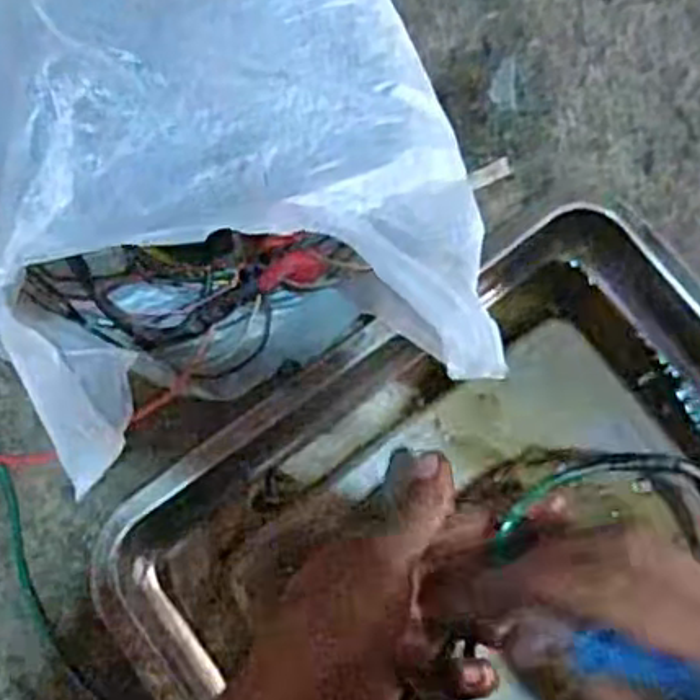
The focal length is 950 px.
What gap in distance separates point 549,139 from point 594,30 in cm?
8.1

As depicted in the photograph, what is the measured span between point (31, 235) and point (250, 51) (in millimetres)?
156

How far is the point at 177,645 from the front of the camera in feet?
1.601

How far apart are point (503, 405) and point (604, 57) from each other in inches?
9.08

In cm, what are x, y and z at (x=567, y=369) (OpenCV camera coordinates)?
(12.1, 0.9, 56.1)

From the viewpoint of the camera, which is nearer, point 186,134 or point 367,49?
point 186,134

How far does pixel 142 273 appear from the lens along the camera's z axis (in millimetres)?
545

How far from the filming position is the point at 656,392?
566 millimetres

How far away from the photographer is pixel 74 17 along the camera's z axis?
439 mm

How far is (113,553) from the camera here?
1.551ft

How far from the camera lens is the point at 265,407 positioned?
497 mm

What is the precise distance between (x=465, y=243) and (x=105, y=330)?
208 millimetres

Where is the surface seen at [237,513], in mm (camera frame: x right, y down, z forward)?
(-62, 88, 522)

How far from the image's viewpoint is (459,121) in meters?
0.591

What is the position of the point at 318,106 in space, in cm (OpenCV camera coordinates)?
(-1.6, -12.6, 48.0)

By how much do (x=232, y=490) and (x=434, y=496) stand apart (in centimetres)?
12.3

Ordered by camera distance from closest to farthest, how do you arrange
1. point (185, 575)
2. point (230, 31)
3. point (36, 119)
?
point (36, 119) < point (230, 31) < point (185, 575)

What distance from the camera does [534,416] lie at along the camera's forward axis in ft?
1.830

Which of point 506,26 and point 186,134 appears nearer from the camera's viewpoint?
point 186,134

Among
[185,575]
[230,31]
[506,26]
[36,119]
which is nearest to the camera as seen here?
[36,119]

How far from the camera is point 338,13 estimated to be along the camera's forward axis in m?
0.502

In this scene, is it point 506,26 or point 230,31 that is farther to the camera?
point 506,26

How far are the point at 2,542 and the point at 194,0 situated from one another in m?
0.316
